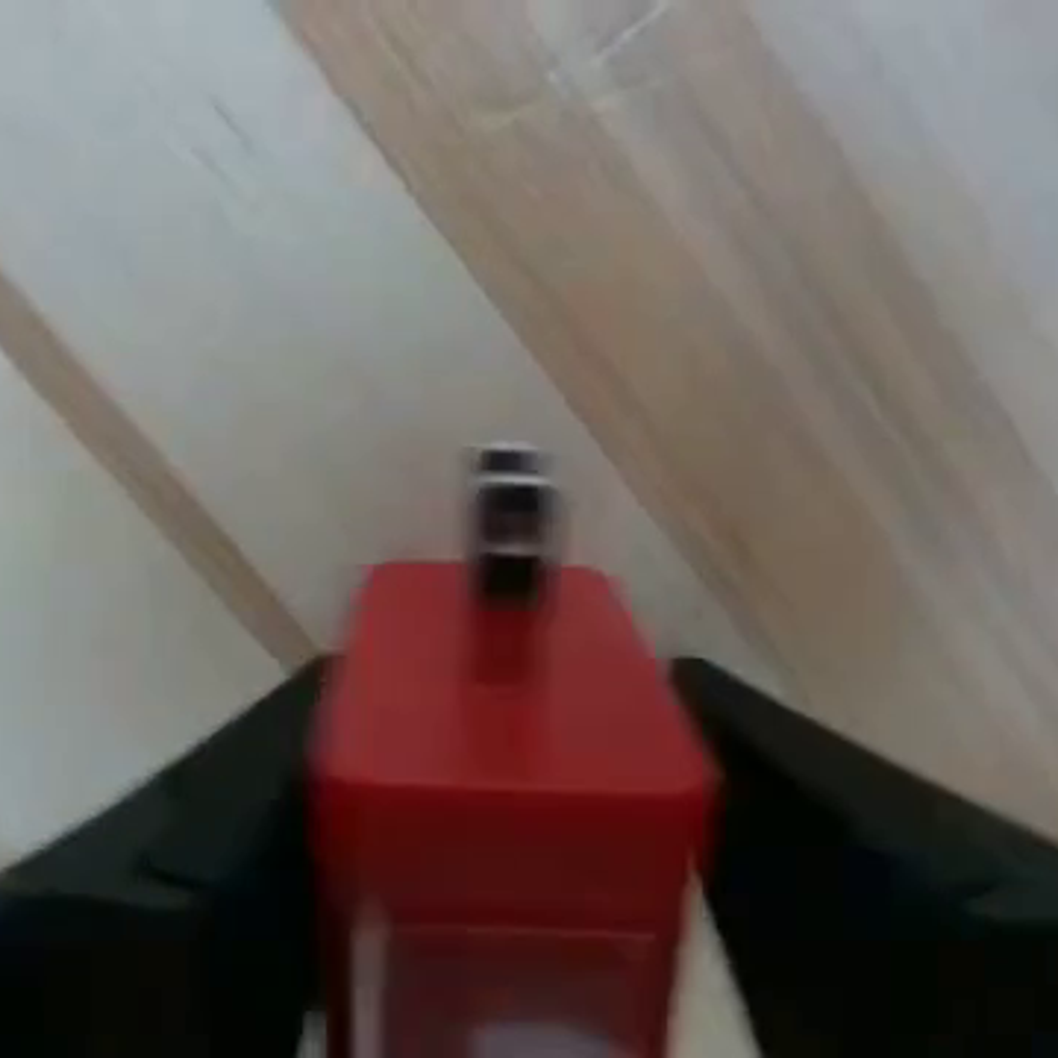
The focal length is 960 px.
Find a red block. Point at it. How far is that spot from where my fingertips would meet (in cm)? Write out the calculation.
Where the fingertips would meet: at (512, 697), depth ~ 10.9 cm
Red block: at (506, 733), depth ~ 7.2 cm
Forward = object depth - fingertip depth = 7.2 - 10.9 = -3.7 cm
Right of the fingertips ~ -0.4 cm
Down from the fingertips ~ -0.3 cm
Straight-line distance = sqrt(forward**2 + right**2 + down**2) = sqrt((-3.7)**2 + (-0.4)**2 + (-0.3)**2) = 3.7 cm
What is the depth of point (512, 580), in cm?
9.0
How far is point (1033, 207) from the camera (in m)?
0.085
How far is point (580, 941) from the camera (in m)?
0.073
